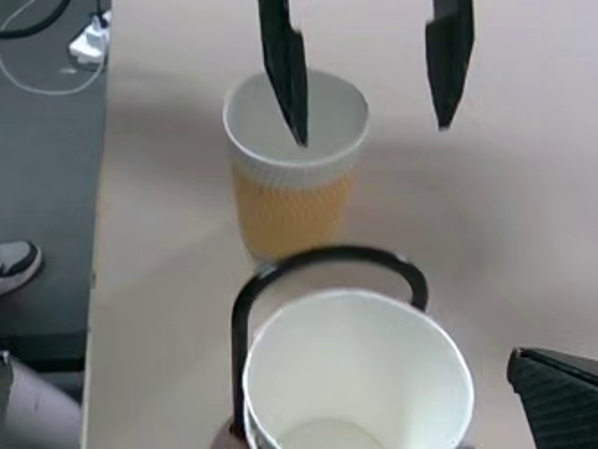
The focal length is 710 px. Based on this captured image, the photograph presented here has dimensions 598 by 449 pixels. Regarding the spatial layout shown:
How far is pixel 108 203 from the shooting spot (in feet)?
1.397

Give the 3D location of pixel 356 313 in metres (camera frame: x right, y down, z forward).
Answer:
(0.020, 0.032, 0.259)

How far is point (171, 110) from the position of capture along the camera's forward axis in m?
0.482

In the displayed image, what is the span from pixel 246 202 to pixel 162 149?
0.109 metres

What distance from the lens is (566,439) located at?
93mm

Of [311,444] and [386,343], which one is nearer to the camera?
[386,343]

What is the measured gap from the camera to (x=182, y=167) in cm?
44.6

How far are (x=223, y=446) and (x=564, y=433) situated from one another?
25.0 cm

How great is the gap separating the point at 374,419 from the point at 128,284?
0.156m

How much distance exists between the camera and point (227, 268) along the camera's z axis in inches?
15.62

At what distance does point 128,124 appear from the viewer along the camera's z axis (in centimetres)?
47.2

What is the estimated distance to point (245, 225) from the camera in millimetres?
395

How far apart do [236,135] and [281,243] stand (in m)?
0.063

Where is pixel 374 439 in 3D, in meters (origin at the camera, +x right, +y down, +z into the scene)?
(0.035, 0.099, 0.327)

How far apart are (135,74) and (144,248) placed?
0.529 feet

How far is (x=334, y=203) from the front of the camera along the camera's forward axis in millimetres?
372

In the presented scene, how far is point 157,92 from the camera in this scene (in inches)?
19.42

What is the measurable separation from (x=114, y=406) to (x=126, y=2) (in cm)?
35.4

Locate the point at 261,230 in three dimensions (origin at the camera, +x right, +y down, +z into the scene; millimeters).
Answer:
(-21, 4, 385)
